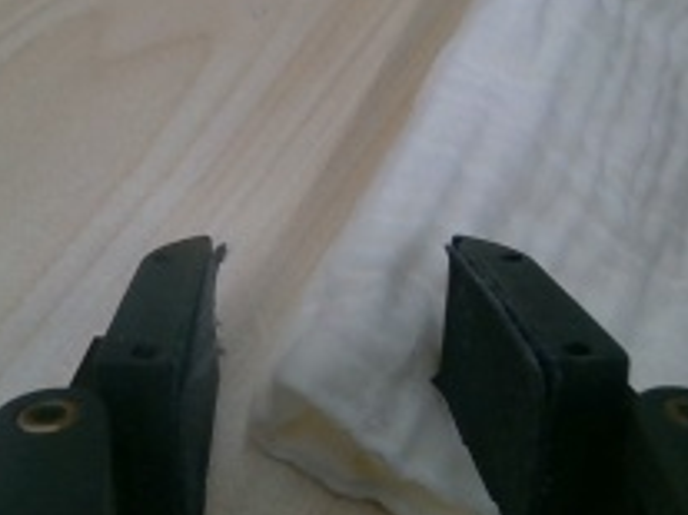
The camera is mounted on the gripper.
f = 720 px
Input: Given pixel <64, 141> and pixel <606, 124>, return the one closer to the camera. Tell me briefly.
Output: The nearer one is pixel <64, 141>.
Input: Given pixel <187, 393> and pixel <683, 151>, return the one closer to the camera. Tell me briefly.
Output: The nearer one is pixel <187, 393>.
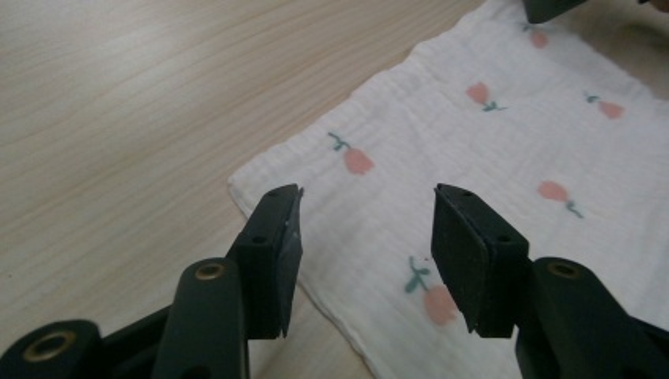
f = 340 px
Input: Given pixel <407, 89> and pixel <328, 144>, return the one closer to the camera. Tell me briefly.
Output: The nearer one is pixel <328, 144>.
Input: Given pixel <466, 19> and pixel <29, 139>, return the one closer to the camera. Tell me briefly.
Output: The nearer one is pixel <29, 139>.
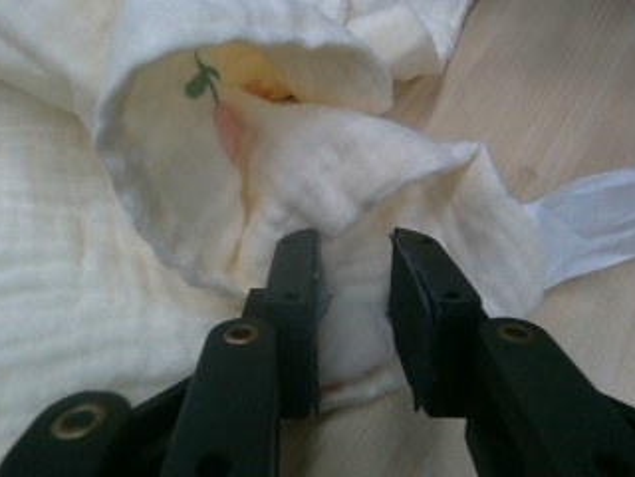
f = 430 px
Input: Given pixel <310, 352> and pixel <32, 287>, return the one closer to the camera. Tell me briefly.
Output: The nearer one is pixel <310, 352>.
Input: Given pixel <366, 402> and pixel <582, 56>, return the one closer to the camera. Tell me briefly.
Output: The nearer one is pixel <366, 402>.
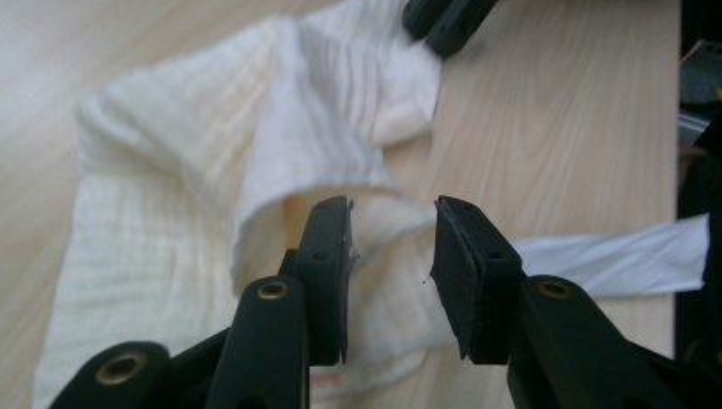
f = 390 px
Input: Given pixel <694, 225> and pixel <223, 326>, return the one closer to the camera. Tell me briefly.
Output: The nearer one is pixel <223, 326>.
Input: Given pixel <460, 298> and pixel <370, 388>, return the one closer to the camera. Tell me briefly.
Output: The nearer one is pixel <460, 298>.
